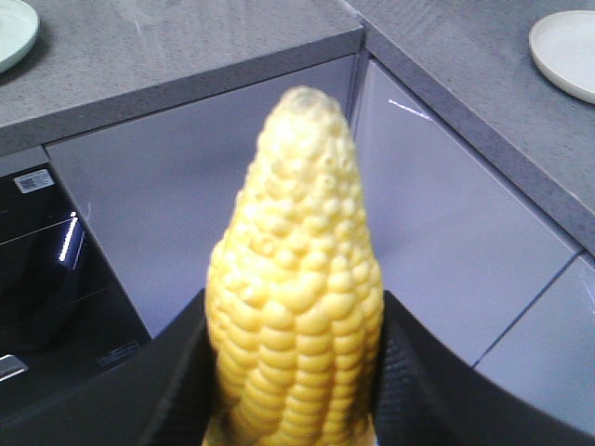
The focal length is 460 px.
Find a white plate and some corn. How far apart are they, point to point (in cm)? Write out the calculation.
White plate: pixel (19, 20), depth ~ 61.6 cm
Corn: pixel (294, 283), depth ~ 8.4 cm
Offset across the image ~ 45.0 cm
Depth offset = 61.6 - 8.4 = 53.2 cm
Straight-line distance = sqrt(offset across the image**2 + depth offset**2) = sqrt(45.0**2 + 53.2**2) = 69.7 cm
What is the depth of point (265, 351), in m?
0.086
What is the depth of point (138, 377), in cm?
7.6
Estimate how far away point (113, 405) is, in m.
0.067
